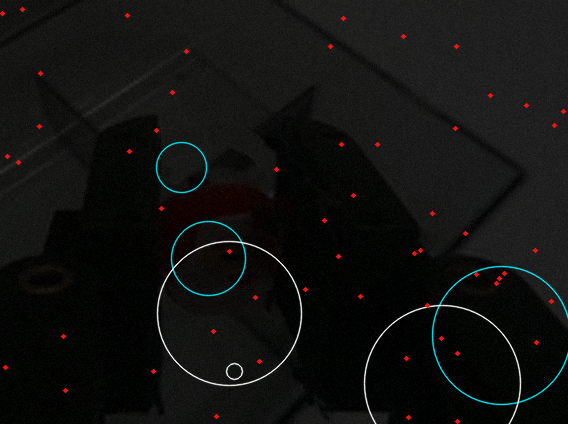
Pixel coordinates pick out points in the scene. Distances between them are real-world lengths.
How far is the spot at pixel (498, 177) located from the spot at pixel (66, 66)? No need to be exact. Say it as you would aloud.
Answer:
Five inches.
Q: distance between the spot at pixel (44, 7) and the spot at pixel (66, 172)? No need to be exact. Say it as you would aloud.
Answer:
Two inches.
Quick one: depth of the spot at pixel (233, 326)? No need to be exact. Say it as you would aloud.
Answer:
Seven inches.
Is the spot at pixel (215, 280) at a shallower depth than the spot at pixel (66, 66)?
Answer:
Yep.
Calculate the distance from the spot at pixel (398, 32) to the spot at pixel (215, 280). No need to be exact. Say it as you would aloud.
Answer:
Eight inches.
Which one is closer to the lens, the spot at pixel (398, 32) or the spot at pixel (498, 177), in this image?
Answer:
The spot at pixel (498, 177).
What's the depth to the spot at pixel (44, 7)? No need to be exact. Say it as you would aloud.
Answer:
Seven inches.
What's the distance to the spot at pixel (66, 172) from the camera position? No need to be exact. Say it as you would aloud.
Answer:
Eight inches.
